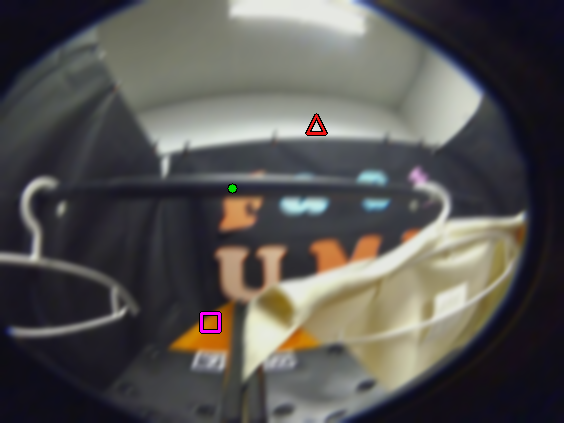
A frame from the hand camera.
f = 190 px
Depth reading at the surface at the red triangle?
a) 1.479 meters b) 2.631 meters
a
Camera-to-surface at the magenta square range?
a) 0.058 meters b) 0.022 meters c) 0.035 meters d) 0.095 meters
d
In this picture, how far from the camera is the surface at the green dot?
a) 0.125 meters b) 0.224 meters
a
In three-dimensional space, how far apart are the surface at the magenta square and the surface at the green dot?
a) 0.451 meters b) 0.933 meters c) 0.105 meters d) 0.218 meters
c
